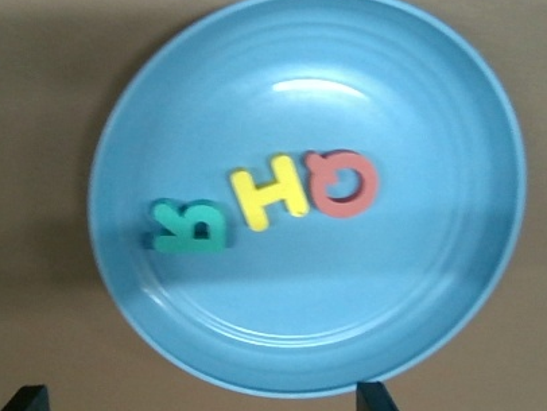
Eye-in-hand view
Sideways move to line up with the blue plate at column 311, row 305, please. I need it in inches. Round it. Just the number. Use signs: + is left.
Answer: -2
